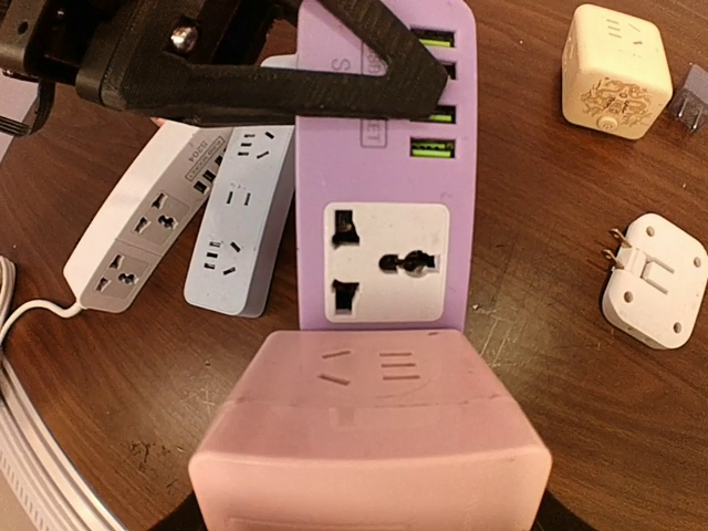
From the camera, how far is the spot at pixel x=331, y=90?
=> 87 mm
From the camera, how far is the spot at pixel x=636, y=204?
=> 179 mm
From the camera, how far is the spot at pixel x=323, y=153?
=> 100 mm
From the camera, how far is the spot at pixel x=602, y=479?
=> 149 mm
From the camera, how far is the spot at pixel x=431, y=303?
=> 108 mm
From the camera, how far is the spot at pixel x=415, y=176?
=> 101 mm
